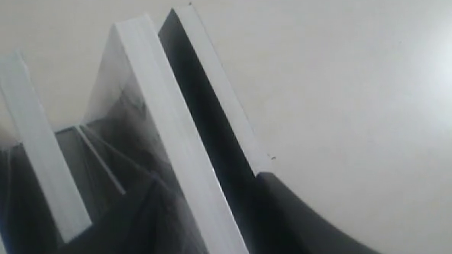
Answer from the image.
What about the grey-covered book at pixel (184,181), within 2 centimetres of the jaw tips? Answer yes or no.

No

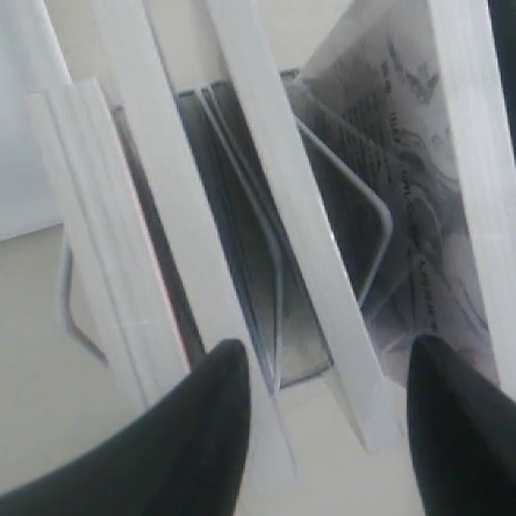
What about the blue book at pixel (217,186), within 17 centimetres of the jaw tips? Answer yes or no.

No

